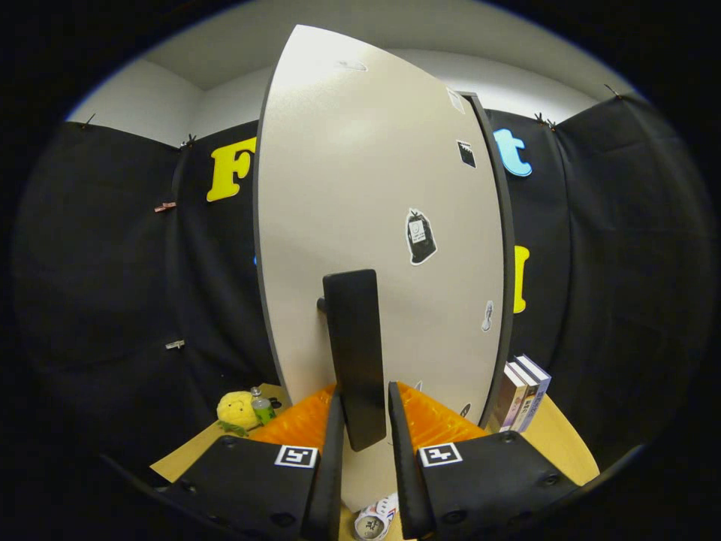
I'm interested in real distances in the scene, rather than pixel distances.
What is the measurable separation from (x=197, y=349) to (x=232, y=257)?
0.452 metres

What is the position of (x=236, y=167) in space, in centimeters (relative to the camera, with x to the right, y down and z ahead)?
(-49.2, -47.4, 80.9)

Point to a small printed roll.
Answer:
[373, 522]

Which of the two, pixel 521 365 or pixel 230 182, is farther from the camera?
pixel 230 182

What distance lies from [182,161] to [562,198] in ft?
5.735

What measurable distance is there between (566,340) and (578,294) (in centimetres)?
24.6

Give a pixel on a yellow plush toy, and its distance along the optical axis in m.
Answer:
[238, 412], 0.533 m

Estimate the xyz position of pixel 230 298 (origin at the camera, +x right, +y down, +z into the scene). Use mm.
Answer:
(-471, 112, 802)

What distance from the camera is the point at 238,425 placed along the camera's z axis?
19.96 inches

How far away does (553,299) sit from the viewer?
0.820m

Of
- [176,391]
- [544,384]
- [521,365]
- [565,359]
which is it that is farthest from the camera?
[565,359]

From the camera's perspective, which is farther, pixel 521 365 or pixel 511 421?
pixel 521 365

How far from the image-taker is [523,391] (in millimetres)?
412

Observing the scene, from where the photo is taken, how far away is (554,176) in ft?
2.517

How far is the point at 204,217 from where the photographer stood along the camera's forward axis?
32.57 inches

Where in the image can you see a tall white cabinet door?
[363,188]

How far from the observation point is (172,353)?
0.710 metres

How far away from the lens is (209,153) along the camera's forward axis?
0.817 m

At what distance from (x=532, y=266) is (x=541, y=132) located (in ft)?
2.579

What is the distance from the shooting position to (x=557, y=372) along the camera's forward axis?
0.786 metres

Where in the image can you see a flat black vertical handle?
[352, 330]
